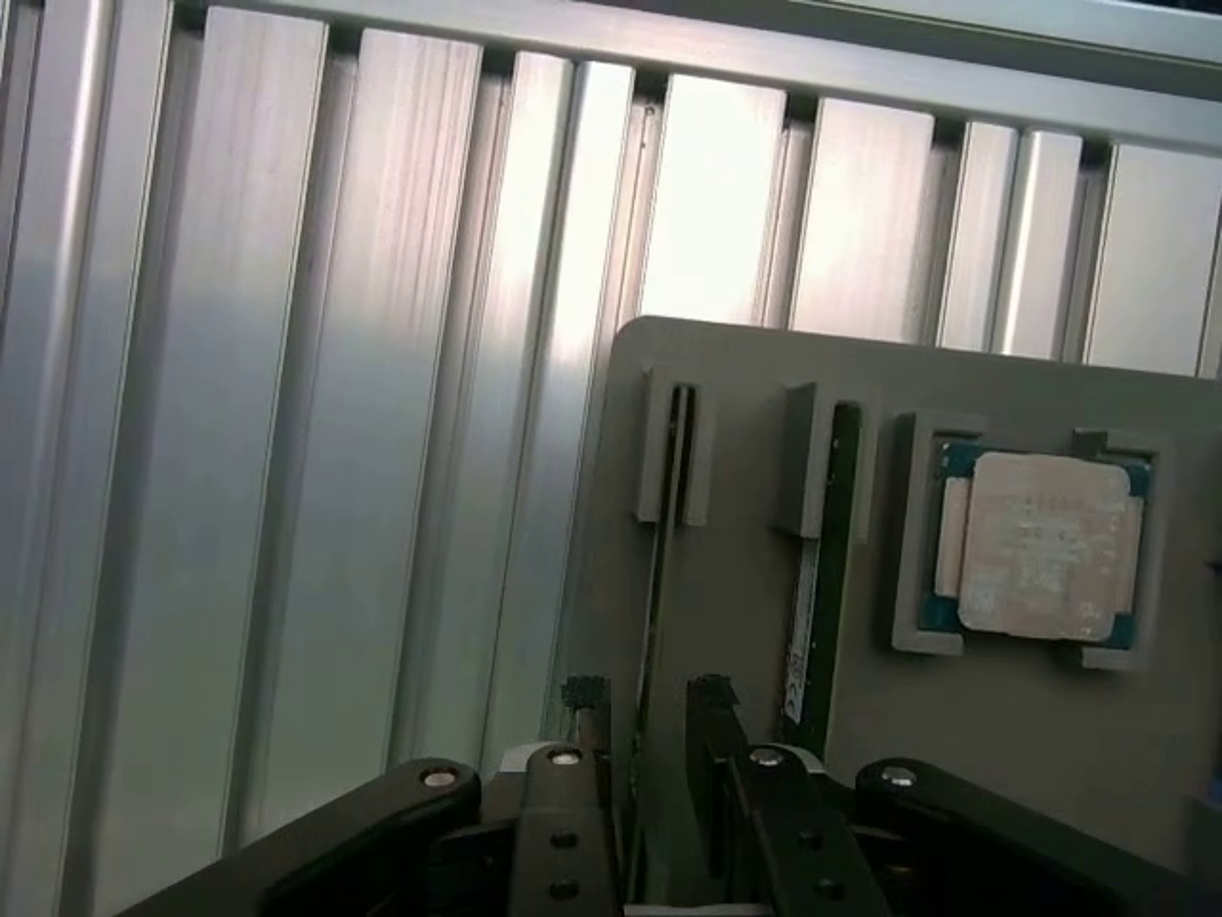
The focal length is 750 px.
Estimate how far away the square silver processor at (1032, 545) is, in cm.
18.5
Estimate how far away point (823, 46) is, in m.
0.196
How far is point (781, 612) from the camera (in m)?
0.188
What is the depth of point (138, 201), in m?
0.191
